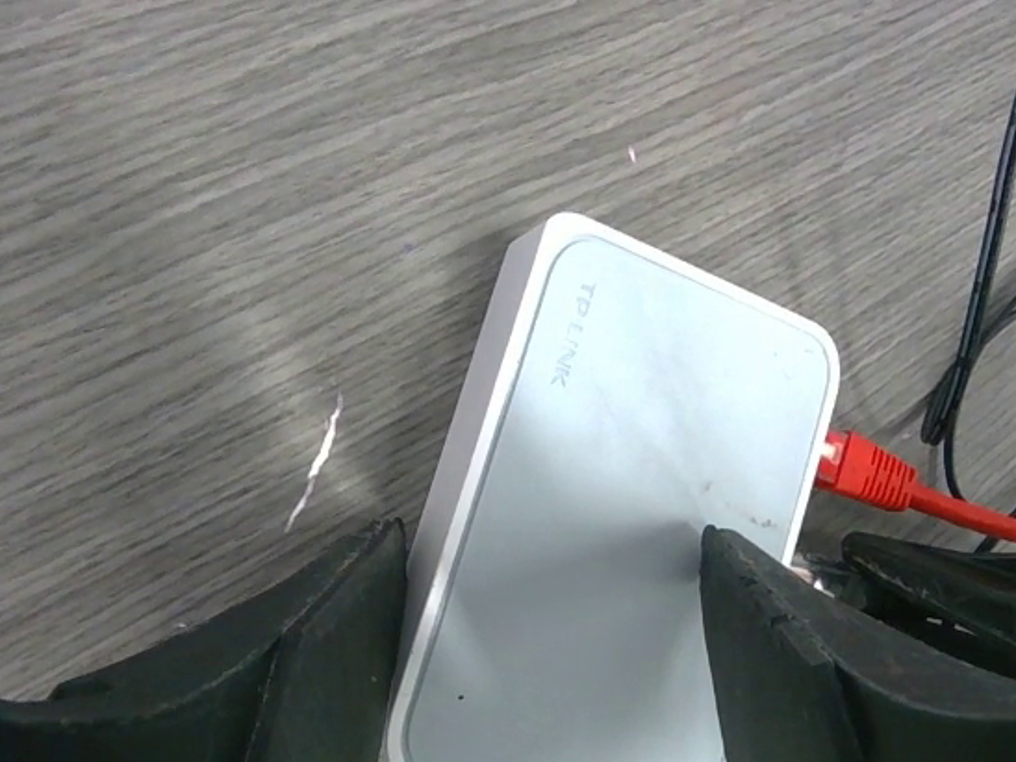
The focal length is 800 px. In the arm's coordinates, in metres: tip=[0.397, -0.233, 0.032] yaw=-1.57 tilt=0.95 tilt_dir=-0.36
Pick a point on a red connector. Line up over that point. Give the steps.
Red connector: at (863, 471)
Spot straight below the gripper: (551, 540)
Error right in the image ≈ 0.068 m
Error up in the image ≈ 0.012 m
Image right, in the arm's axes = (cos(yaw), sin(yaw)) = (cos(-1.57), sin(-1.57)) = (0.001, -1.000)
Image up, in the arm's axes = (-sin(yaw), cos(yaw)) = (1.000, 0.001)
Move = error right × image right + error up × image up = 0.068 × (0.001, -1.000) + 0.012 × (1.000, 0.001) = (0.012, -0.068) m
Target = tip + move = (0.397, -0.233) + (0.012, -0.068) = (0.409, -0.301) m
Distance to move = √(0.012² + (-0.068)²) = 0.069 m
Lined up already (within 0.02 m)? 0.069 ≥ 0.02, so no
